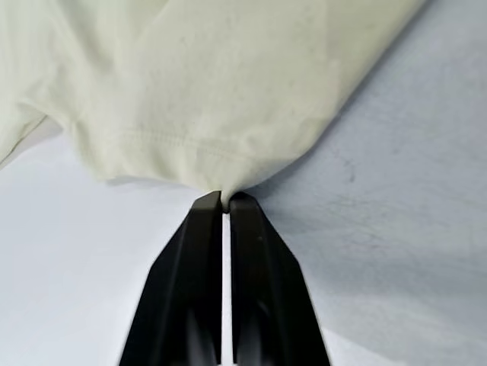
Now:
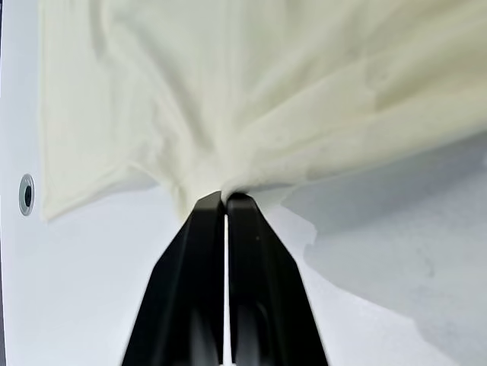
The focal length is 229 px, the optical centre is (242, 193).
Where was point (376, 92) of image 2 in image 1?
out of view
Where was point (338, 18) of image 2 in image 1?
out of view
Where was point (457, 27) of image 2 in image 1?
out of view
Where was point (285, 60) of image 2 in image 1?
out of view
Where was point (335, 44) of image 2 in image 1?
out of view
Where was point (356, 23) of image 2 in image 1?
out of view
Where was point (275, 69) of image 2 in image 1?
out of view
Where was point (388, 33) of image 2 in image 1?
out of view
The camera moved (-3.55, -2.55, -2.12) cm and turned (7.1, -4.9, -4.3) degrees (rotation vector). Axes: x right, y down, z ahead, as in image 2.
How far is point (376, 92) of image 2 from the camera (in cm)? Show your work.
Match in image 1: out of view, so can't triangulate
Estimated depth ≈ 10.5 cm
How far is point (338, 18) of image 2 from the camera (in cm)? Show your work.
Match in image 1: out of view, so can't triangulate
Estimated depth ≈ 11.2 cm
